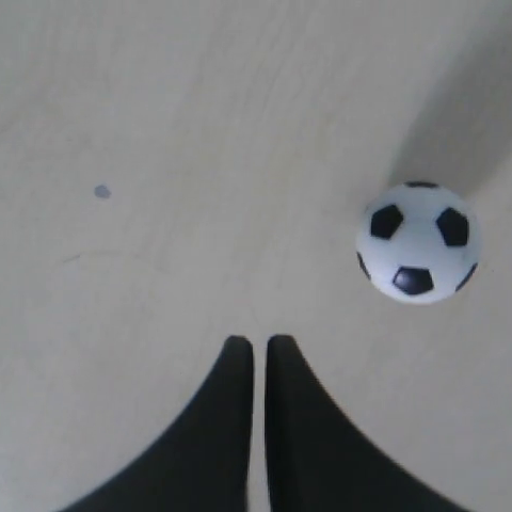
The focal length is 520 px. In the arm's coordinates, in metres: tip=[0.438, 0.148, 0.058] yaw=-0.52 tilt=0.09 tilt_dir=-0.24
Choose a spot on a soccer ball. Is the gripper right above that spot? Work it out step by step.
Soccer ball: pixel (418, 244)
Spot straight below the gripper: (247, 270)
Gap right in the image ≈ 0.043 m
Gap up in the image ≈ 0.021 m
Image right, in the arm's axes = (cos(yaw), sin(yaw)) = (cos(-0.52), sin(-0.52)) = (0.868, -0.497)
Image up, in the arm's axes = (-sin(yaw), cos(yaw)) = (0.497, 0.868)
Move = gap right · image right + gap up · image up = 0.043 · (0.868, -0.497) + 0.021 · (0.497, 0.868) = (0.048, -0.003) m
New position = tip + move = (0.438, 0.148) + (0.048, -0.003) = (0.486, 0.145) m
Length of the move = √(0.048² + (-0.003)²) = 0.048 m
Lined up (within 0.02 m)? 0.048 ≥ 0.02, so no
